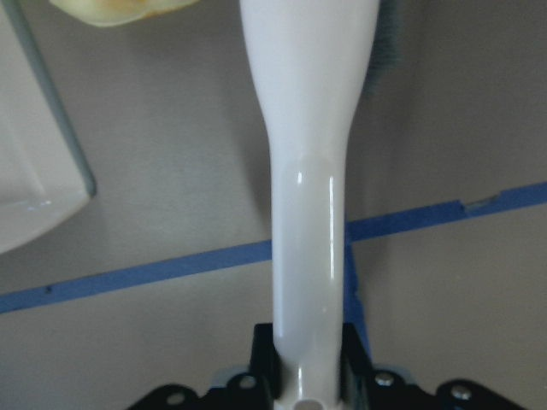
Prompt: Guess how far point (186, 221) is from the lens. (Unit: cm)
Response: 17.5 cm

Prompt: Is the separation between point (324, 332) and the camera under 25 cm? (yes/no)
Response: yes

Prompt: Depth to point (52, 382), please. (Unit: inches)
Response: 8.2 in

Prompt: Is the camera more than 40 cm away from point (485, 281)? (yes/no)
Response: no

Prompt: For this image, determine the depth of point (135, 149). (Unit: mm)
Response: 163 mm

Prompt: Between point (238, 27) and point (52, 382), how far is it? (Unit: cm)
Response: 20.2 cm

